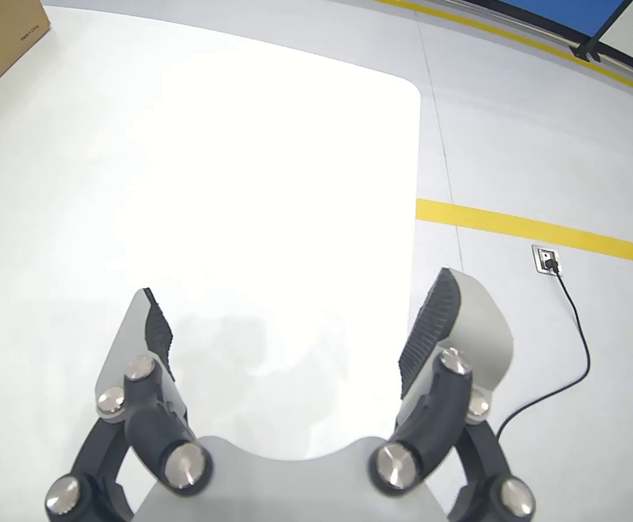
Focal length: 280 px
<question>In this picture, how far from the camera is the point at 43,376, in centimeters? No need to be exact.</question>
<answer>About 19 centimeters</answer>
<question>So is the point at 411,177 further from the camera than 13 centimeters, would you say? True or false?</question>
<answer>True</answer>
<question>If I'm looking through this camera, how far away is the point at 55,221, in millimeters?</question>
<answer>About 234 millimeters</answer>
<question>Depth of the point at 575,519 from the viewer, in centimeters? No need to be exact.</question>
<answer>About 68 centimeters</answer>
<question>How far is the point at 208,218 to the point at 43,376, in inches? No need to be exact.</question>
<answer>About 7 inches</answer>
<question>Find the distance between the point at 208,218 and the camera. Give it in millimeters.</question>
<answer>About 254 millimeters</answer>
